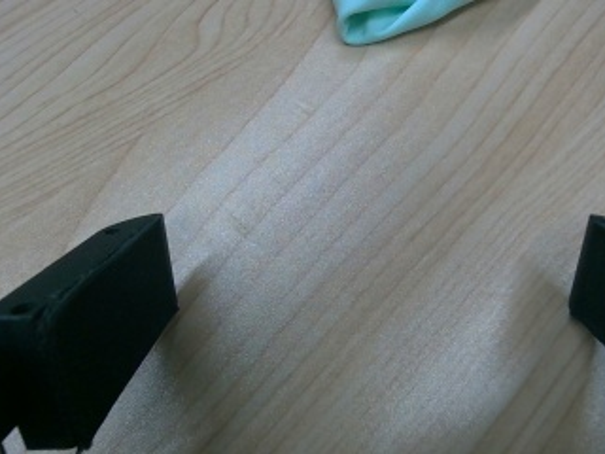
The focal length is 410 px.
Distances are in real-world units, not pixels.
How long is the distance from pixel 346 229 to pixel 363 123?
3.3 cm

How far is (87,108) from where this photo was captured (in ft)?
0.404

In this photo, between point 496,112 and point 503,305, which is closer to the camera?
point 503,305

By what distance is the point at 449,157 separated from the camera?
10.8 centimetres

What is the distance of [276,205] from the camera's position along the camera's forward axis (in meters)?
0.106

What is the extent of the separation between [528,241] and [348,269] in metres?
0.045

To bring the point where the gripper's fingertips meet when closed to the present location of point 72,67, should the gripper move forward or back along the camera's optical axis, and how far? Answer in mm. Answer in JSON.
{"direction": "forward", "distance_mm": 19}

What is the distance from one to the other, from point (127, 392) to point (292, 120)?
0.079 m

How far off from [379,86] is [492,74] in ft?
0.114

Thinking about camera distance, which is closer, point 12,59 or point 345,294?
point 345,294

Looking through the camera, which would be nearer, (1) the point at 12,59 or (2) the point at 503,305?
(2) the point at 503,305

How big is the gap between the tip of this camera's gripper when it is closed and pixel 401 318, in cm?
2.5

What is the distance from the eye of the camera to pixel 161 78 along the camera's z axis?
0.126 m

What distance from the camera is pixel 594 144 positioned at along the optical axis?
10.6 cm

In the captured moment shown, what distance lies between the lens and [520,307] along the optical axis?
9.0 centimetres

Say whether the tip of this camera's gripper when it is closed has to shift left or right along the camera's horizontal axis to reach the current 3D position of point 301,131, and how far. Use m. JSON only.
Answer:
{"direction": "left", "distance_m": 0.020}

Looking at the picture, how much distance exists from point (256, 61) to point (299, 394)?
0.096 meters

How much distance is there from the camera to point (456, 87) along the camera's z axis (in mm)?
117

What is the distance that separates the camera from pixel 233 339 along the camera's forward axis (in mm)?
93

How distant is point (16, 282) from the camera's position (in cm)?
10.3

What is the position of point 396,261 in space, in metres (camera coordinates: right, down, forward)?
(0.023, 0.008, 0.097)

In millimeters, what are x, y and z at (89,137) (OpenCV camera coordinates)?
(-59, -25, 119)

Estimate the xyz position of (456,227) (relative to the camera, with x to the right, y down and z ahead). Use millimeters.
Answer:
(39, 0, 99)

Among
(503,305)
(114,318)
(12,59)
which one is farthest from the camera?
(12,59)

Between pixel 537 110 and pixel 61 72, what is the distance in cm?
14.2

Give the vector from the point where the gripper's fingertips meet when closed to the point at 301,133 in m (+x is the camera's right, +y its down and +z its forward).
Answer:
(-0.020, -0.033, 0.003)

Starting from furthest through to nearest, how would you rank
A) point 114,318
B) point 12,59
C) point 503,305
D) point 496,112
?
point 12,59 > point 496,112 > point 503,305 > point 114,318
